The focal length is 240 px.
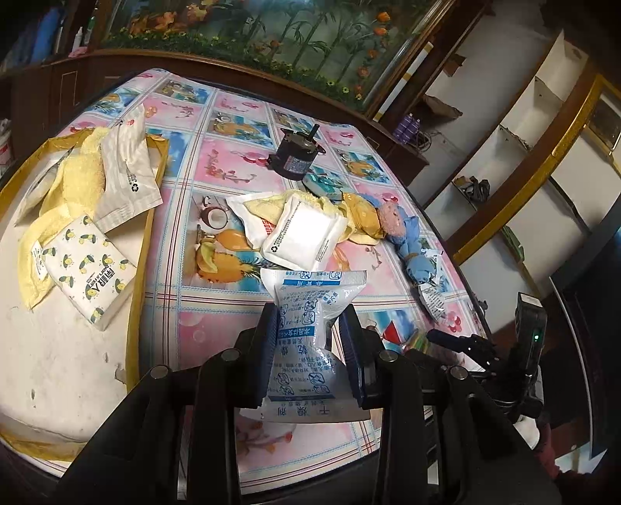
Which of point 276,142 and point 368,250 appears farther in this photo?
point 276,142

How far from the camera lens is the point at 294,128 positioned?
513 mm

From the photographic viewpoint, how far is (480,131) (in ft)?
3.822

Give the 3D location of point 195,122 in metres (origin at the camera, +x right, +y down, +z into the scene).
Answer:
(-0.193, -0.228, 0.335)

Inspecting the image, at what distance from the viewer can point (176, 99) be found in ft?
1.186

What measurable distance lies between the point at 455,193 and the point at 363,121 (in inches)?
28.84

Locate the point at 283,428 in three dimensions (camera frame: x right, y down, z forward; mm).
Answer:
(-17, 123, 137)

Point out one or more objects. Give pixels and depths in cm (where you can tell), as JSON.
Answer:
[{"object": "gold-rimmed tray", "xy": [136, 272]}, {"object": "table", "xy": [217, 307], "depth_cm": 17.5}, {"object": "white desiccant pouch", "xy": [307, 330], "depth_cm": 10.0}]

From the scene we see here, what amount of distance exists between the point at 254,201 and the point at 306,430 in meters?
0.222

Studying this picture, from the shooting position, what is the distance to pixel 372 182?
0.501 meters

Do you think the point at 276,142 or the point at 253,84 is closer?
the point at 276,142

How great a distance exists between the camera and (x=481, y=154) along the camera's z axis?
1.038m

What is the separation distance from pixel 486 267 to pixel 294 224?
4.556 ft

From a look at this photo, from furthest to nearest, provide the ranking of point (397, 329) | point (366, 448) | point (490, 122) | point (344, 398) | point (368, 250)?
point (490, 122)
point (368, 250)
point (397, 329)
point (366, 448)
point (344, 398)

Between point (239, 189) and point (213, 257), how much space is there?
4.43 inches

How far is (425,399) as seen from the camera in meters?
0.063

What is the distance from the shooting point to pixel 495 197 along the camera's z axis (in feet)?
3.298

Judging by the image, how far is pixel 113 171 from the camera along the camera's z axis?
12.9 cm
